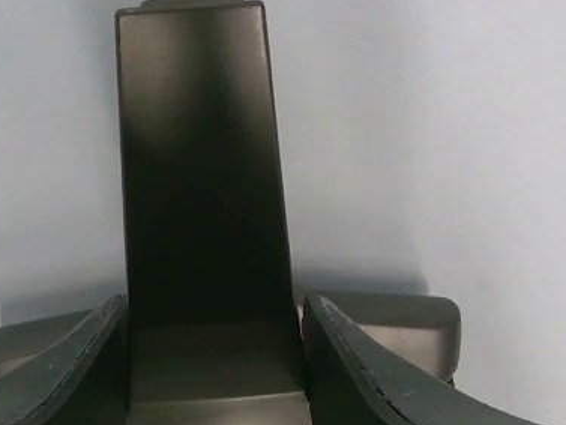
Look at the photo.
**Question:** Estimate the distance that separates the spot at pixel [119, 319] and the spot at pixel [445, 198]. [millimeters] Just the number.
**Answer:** 146

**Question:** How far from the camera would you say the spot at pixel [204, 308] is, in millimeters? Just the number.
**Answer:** 136

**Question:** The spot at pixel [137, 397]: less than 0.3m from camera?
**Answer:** Yep

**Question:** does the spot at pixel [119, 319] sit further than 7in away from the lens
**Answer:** Nope

